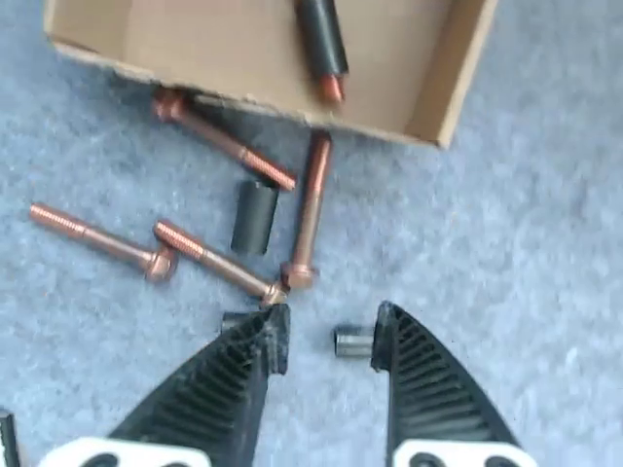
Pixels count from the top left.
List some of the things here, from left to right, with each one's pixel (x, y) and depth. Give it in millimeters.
copper bolt: [160, 265]; 210 mm
copper bolt: [168, 104]; 195 mm
black cylindrical sleeve: [257, 200]; 205 mm
copper bolt: [270, 294]; 215 mm
copper bolt: [299, 272]; 212 mm
cardboard box: [413, 62]; 205 mm

